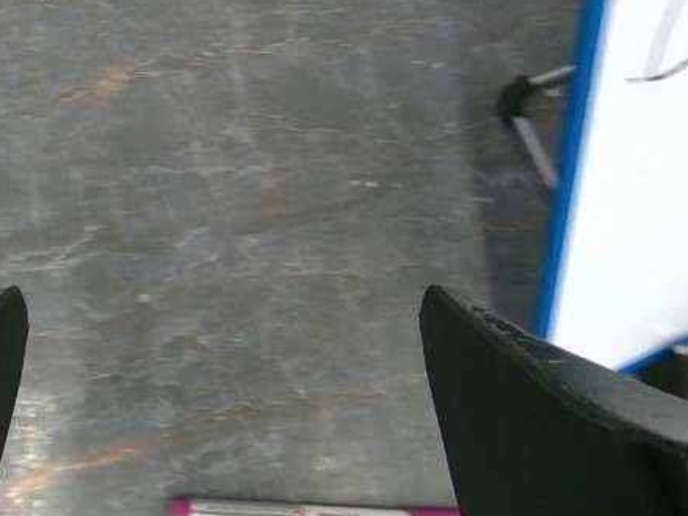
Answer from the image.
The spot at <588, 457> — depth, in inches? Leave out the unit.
3.4

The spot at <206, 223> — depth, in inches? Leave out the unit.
12.1

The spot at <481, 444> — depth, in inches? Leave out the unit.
4.8

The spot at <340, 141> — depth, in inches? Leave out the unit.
13.2

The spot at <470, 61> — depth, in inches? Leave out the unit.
14.4

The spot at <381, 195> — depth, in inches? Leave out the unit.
13.2

